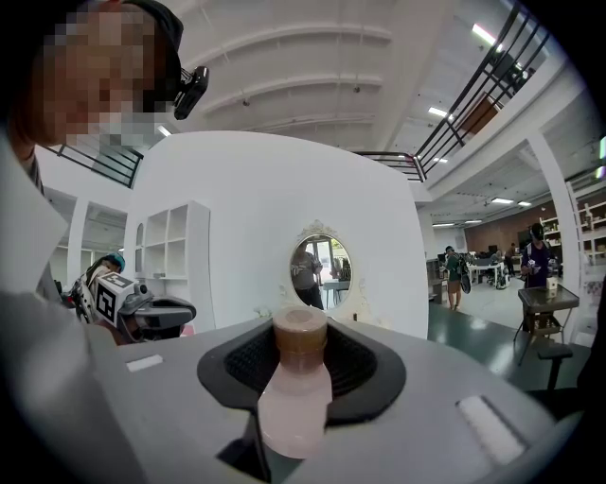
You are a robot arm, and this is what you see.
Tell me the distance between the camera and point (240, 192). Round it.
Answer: 112 cm.
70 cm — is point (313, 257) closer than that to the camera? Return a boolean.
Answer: False
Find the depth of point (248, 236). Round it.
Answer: 108 cm.
